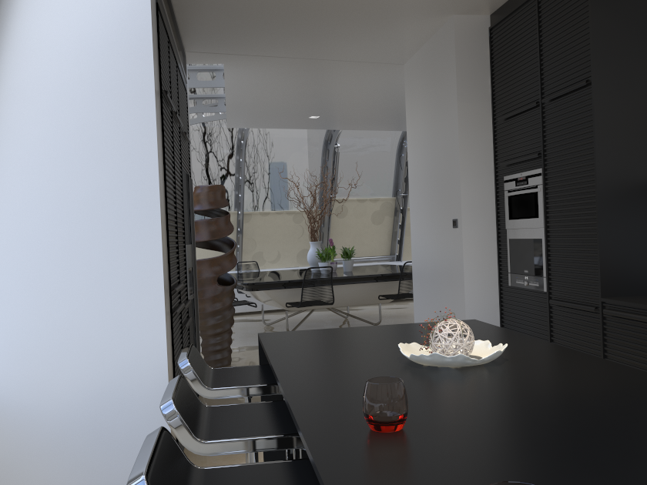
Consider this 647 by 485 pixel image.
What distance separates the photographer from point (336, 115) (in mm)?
9291

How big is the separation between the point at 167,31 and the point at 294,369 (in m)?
2.76

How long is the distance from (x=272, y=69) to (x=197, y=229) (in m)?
1.72

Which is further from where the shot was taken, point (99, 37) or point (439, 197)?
point (439, 197)

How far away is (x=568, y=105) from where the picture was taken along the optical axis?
4124mm

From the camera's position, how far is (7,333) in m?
3.30

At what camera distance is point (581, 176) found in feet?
13.1

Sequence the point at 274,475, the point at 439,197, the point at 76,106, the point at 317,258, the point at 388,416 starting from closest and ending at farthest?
the point at 388,416, the point at 274,475, the point at 76,106, the point at 439,197, the point at 317,258

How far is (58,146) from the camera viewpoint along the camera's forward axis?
333 centimetres

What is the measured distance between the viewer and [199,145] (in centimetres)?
1104

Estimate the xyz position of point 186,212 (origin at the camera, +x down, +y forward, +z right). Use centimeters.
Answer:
(-22, 504, -101)

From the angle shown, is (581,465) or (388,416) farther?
(388,416)

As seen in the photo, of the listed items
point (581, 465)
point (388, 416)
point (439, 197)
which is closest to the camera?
point (581, 465)

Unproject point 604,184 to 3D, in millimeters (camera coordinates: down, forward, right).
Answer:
(-326, 3844, 1577)

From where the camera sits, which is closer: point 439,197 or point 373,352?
point 373,352

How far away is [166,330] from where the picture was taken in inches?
135

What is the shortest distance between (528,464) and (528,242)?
3685mm

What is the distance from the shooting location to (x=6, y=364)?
3.30 metres

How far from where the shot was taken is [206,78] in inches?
329

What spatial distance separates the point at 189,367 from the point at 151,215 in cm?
117

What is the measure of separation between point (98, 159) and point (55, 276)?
24.0 inches

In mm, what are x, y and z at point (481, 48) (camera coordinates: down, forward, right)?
(-1482, 5221, 1201)

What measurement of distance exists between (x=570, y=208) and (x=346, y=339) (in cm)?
208
